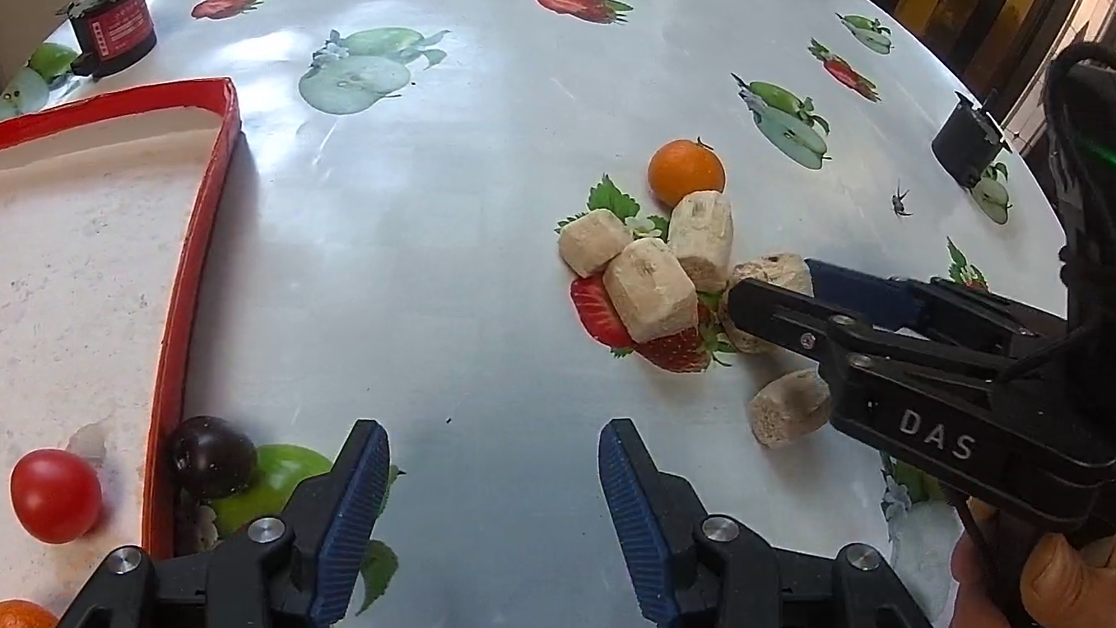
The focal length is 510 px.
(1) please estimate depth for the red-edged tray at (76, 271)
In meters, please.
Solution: Looks like 0.165 meters.
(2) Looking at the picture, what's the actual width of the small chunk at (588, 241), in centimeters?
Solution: 2.5 centimeters or so.
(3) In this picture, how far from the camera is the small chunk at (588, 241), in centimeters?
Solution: I'd say 17.8 centimeters.
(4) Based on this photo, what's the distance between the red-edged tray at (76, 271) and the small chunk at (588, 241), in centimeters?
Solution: I'd say 21.5 centimeters.
